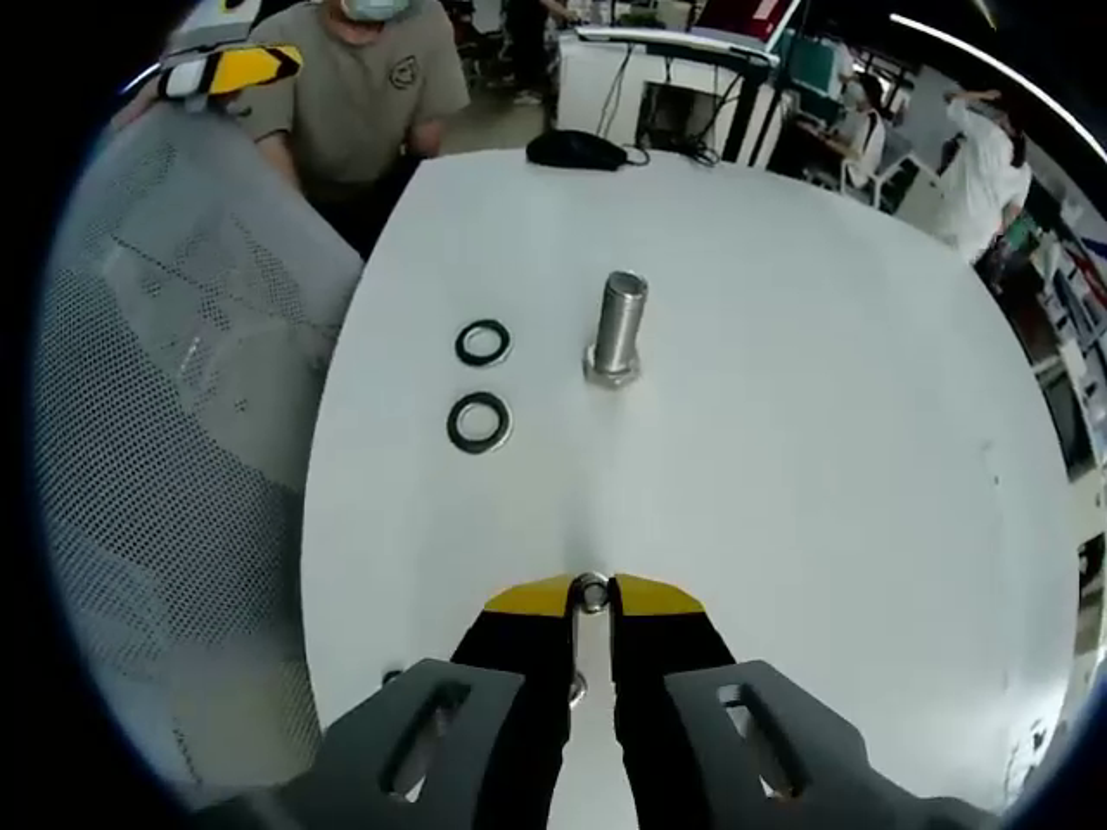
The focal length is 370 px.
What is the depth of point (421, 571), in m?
0.155
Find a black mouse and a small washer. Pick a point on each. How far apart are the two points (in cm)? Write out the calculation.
Black mouse: pixel (559, 147), depth ≈ 32.1 cm
Small washer: pixel (478, 362), depth ≈ 20.9 cm
Offset in the image plane ≈ 26.4 cm
Depth offset = 32.1 − 20.9 = 11.2 cm
Distance = √(offset in the image plane² + depth offset²) = √(26.4² + 11.2²) = 28.7 cm
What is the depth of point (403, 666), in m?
0.131
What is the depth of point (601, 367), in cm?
20.0
